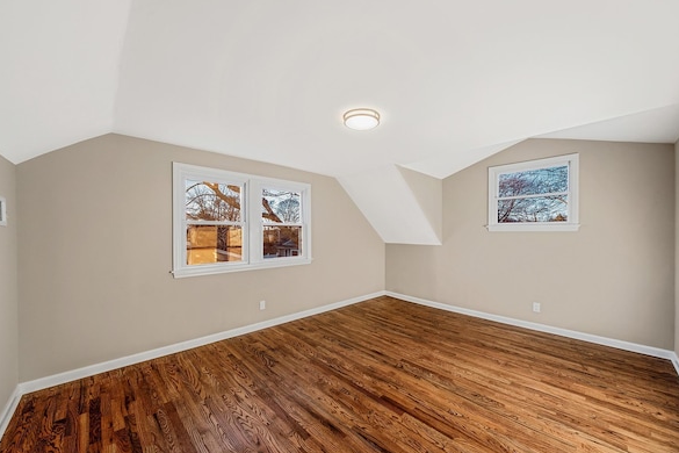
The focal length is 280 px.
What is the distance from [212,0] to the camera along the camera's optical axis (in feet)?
4.57

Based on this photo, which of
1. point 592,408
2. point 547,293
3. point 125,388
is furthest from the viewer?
point 547,293

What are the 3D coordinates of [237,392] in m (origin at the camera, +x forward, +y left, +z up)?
(2.34, 0.85, -1.40)

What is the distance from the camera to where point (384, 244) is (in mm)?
5682

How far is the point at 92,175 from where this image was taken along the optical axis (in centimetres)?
270

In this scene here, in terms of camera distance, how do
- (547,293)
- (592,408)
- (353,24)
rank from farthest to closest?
(547,293), (592,408), (353,24)

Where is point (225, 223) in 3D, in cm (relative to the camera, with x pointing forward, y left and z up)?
(361, 144, 3)

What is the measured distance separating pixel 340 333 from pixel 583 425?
2.44 m

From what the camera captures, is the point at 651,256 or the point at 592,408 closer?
the point at 592,408

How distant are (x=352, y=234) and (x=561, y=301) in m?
3.16

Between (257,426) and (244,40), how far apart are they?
247 centimetres

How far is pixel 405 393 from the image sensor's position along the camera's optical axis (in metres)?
2.27

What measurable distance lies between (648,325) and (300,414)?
148 inches

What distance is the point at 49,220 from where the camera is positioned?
250 centimetres

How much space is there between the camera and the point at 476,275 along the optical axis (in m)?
4.24

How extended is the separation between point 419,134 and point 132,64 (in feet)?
7.56

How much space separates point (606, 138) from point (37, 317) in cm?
580

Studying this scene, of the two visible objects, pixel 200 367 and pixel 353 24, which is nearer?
pixel 353 24

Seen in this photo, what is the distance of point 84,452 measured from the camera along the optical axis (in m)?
1.73

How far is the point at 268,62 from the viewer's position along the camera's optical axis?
1859 mm

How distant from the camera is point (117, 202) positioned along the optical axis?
2819mm

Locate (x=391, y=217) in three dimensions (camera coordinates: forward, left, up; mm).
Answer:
(4814, -921, 143)

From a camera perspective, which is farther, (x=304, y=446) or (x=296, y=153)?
(x=296, y=153)
